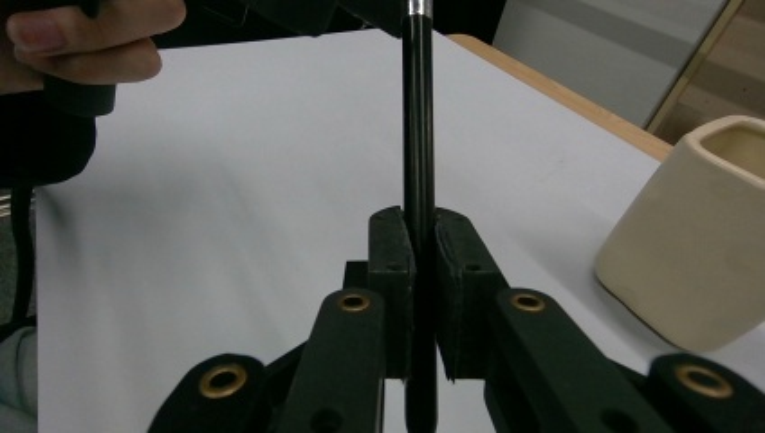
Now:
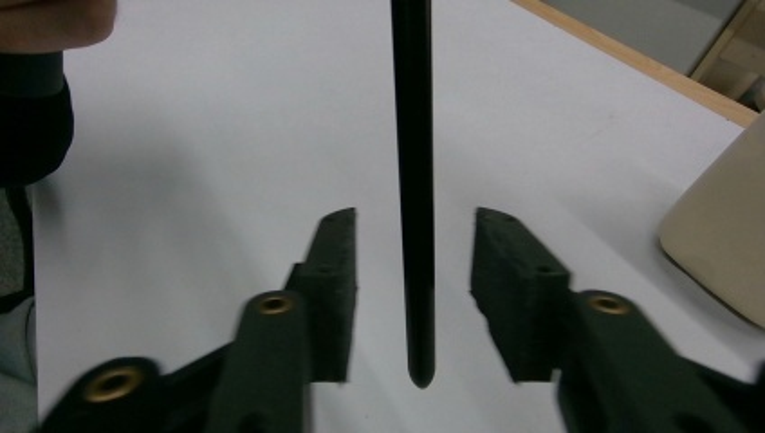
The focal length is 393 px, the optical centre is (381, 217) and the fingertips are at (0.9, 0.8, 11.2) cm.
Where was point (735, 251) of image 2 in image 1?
[652, 281]
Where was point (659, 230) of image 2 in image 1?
[596, 261]
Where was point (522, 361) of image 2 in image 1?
[456, 359]
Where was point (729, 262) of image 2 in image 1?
[649, 290]
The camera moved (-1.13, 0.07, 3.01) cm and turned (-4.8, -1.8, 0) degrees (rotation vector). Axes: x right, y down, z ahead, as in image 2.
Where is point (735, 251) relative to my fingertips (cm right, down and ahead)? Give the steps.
In image 1: (652, 281)
Lens distortion: small
Without the rotation = (652, 281) rotated by (4.8, 1.8, 0) degrees = (668, 249)
Shift in x = 668 − 735 = -67 px
Pixels from centre = 668 − 381 = 287 px
Depth = (focal length × move right − pixels from centre × move ahead) / shift = (393 × (-1.13) − 287 × 3.01) / (-67) = (-444.09 − 863.87) / (-67) = -1307.96 / (-67) = 19.5 cm
Right of the camera ≈ 17.8 cm
Down from the camera ≈ 1.7 cm
From the fingertips = (right, down, depth) − fingertips = (17.8, 1.7, 19.5) − (0.9, 0.8, 11.2) = (16.9, 0.9, 8.3) cm
Is that point where the fingertips would close? no
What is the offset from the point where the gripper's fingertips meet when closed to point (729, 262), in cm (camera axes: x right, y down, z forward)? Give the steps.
In image 1: (649, 290)
Lens distortion: small
Without the rotation = (649, 290) rotated by (4.8, 1.8, 0) degrees = (664, 258)
Shift in x = 664 − 729 = -65 px
Pixels from centre = 664 − 381 = 283 px
Depth = (focal length × move right − pixels from centre × move ahead) / shift = (393 × (-1.13) − 283 × 3.01) / (-65) = (-444.09 − 851.83) / (-65) = -1295.92 / (-65) = 19.9 cm
Right of the camera ≈ 17.9 cm
Down from the camera ≈ 2.3 cm
From the fingertips = (right, down, depth) − fingertips = (17.9, 2.3, 19.9) − (0.9, 0.8, 11.2) = (17.0, 1.5, 8.7) cm
Is that point where the fingertips would close? no
